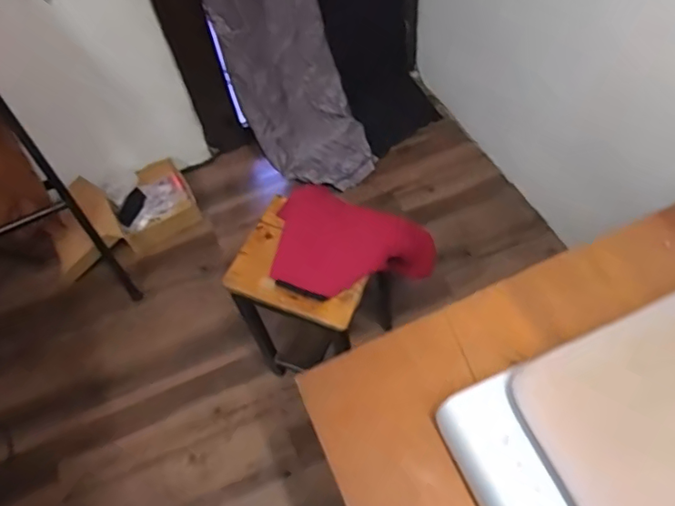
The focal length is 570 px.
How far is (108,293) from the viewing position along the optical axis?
187.0 centimetres

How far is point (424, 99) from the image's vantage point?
2301mm

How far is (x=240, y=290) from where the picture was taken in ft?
4.00

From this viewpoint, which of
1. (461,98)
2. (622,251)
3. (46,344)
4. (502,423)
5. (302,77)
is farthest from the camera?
(461,98)

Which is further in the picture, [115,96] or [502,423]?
[115,96]

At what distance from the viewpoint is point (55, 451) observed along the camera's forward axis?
1.63 metres

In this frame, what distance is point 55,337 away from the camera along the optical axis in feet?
5.94

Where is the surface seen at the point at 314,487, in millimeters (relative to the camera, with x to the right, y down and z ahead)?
(-60, 604, 1470)

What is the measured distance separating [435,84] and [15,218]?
1.58 meters

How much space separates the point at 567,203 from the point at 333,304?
138.9cm

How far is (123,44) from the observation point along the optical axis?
1.78 metres

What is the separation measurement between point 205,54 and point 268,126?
32.2 centimetres

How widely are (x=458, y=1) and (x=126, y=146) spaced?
1315 millimetres

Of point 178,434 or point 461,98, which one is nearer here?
point 178,434

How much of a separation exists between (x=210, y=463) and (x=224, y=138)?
3.939 ft

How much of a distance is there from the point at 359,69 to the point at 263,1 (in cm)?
52.6

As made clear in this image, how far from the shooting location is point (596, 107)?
207.0cm

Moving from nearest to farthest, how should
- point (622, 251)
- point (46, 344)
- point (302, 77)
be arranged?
point (622, 251), point (46, 344), point (302, 77)

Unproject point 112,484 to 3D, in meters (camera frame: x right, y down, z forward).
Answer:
(-0.618, 0.635, 1.571)

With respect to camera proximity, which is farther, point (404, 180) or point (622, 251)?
point (404, 180)

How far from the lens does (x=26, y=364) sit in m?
1.76

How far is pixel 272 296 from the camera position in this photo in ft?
3.99

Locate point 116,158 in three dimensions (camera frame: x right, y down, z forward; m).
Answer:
(-0.769, -0.329, 1.977)
